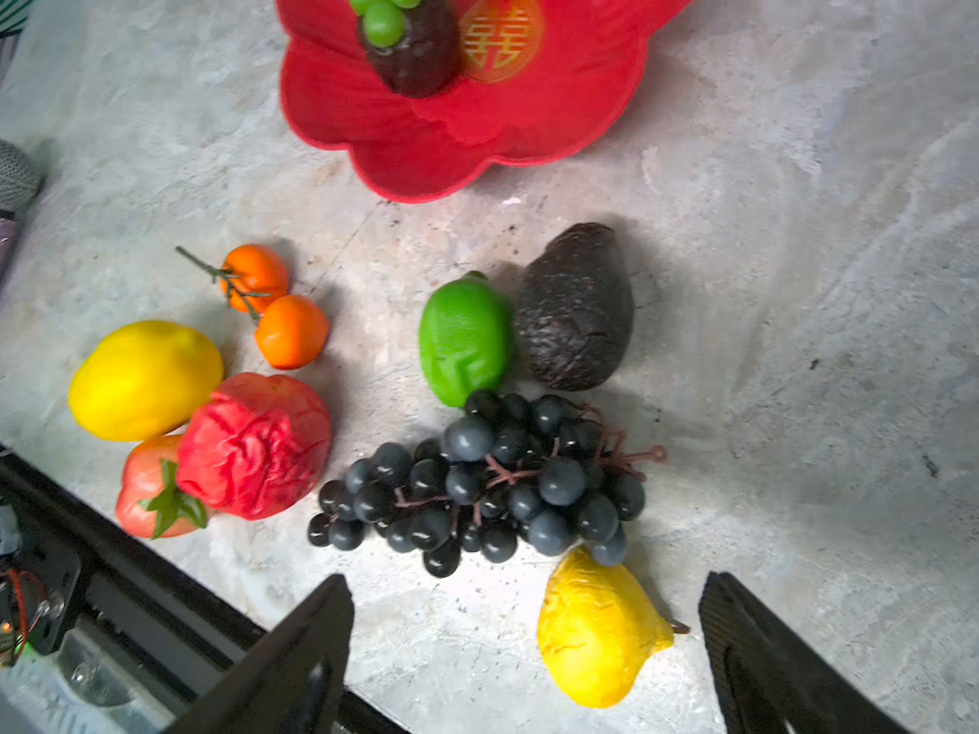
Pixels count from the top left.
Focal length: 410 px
Operator: To blur out the yellow plastic lemon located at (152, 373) for privacy, which half of the image should I blur, left or right?
Robot: left
Operator: If the avocado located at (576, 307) is tapped gently on its left side as the camera sees it, so it shifts a bit, are the yellow plastic lemon and the avocado further apart or closer together afterwards?
Robot: further apart
